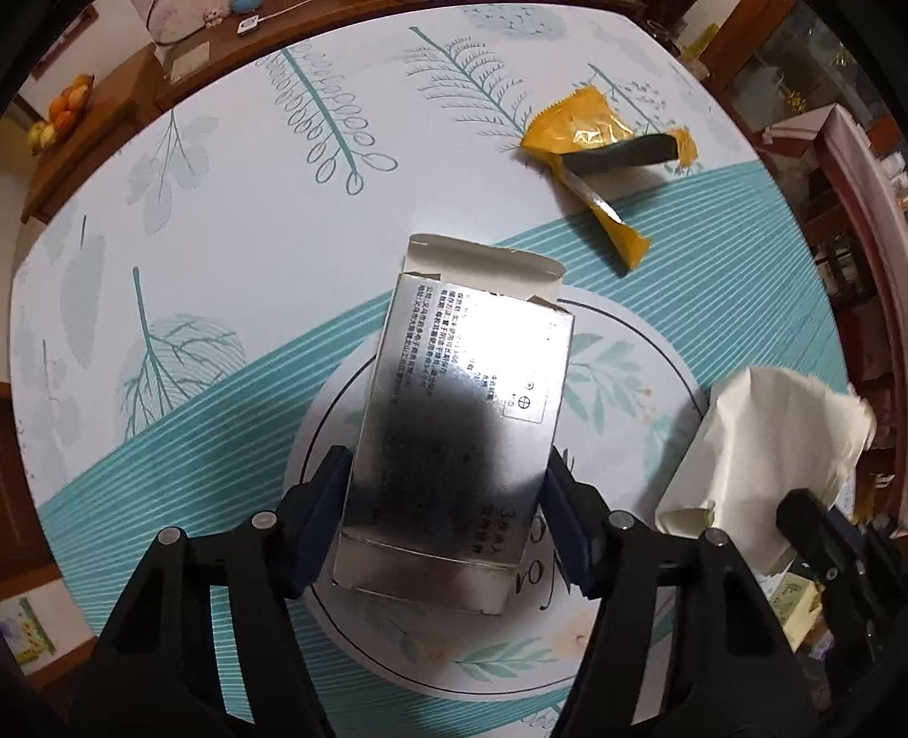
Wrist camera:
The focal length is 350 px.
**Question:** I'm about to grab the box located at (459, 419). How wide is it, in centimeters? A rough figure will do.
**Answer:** 6

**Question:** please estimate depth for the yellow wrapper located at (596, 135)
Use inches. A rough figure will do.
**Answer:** 5

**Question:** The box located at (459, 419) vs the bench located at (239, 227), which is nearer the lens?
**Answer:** box

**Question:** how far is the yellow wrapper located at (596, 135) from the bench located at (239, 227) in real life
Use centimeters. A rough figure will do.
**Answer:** 18

